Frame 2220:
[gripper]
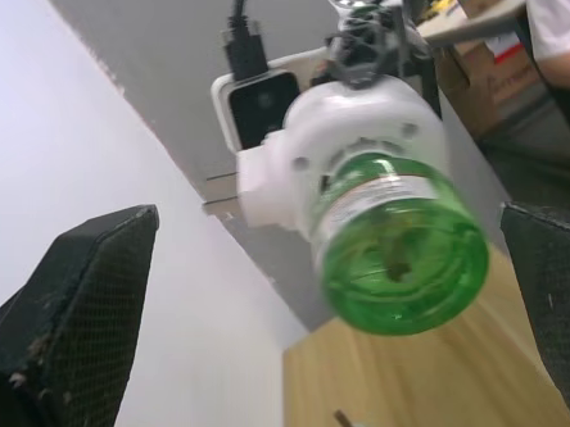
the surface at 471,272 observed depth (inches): 5.5
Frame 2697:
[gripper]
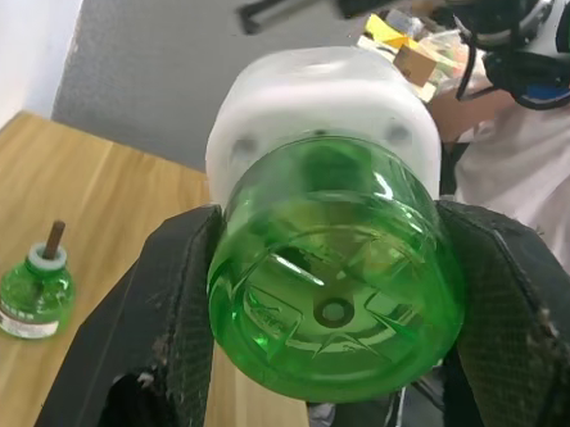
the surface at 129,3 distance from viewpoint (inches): 24.5
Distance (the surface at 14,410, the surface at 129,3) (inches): 20.1
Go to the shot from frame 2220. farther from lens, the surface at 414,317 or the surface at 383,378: surface at 383,378
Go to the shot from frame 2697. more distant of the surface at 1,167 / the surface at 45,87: surface at 45,87
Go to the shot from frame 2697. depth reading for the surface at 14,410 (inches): 10.5
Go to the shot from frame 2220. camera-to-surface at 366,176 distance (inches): 5.9
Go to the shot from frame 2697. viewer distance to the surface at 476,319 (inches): 3.1
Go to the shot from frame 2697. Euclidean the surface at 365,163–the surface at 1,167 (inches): 16.6
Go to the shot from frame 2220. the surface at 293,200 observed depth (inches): 7.0
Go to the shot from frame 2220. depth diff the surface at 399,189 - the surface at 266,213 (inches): -1.9
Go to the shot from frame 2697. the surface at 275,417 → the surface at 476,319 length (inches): 11.2
